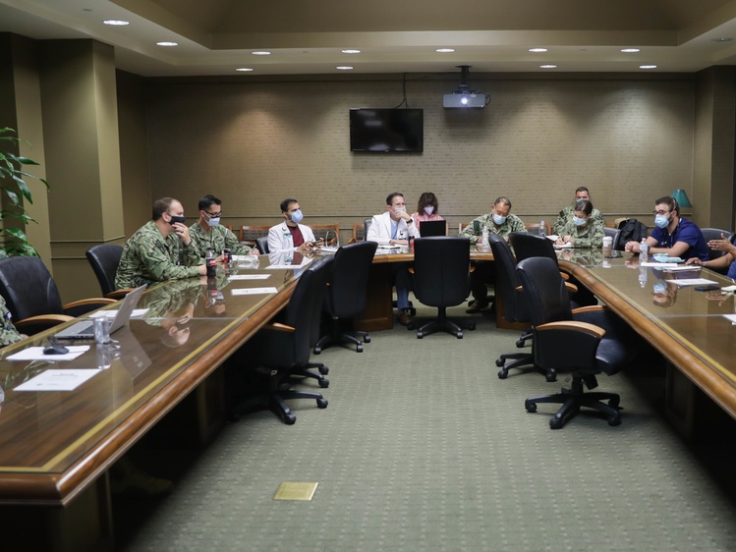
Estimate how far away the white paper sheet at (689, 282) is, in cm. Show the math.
Edge pixels: (666, 281), (718, 283)
Actual size: about 33.0 cm
Size in pixels = sqrt((718 - 666)^2 + (283 - 281)^2) = 52 px
Focal length: about 780 px
Depth = focal length * actual size / size in pixels = 780 * 33.0 / 52 = 495.0 cm
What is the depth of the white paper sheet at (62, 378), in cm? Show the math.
Edge pixels: (13, 389), (100, 369)
Actual size: about 31.0 cm
Size in pixels = sqrt((100 - 13)^2 + (389 - 369)^2) = 89 px
Depth = focal length * actual size / size in pixels = 780 * 31.0 / 89 = 271.7 cm
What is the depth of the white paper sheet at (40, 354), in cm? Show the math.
Edge pixels: (10, 354), (84, 352)
Actual size: about 29.4 cm
Size in pixels = sqrt((84 - 10)^2 + (354 - 352)^2) = 74 px
Depth = focal length * actual size / size in pixels = 780 * 29.4 / 74 = 309.9 cm
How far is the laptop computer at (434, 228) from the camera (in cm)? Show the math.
Edge pixels: (418, 229), (447, 227)
Actual size: about 26.3 cm
Size in pixels = sqrt((447 - 418)^2 + (229 - 227)^2) = 29 px
Depth = focal length * actual size / size in pixels = 780 * 26.3 / 29 = 707.4 cm
